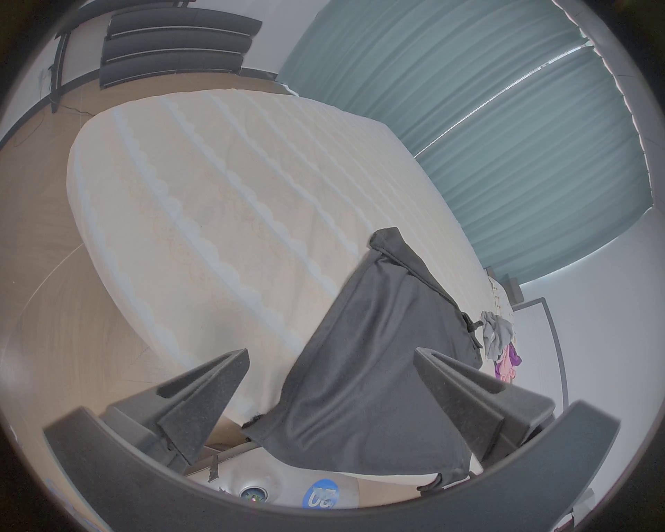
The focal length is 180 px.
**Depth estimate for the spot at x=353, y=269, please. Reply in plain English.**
245 mm, roughly.

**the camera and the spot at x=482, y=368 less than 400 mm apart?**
No.

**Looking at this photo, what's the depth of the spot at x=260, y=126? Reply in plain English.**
Roughly 243 mm from the viewpoint.

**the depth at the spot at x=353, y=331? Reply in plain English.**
200 mm or so.

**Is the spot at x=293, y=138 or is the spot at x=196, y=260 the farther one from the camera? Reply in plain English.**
Looks like the spot at x=293, y=138.

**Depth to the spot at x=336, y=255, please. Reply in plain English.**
236 mm, roughly.

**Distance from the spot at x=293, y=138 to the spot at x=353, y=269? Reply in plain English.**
Estimated: 263 mm.

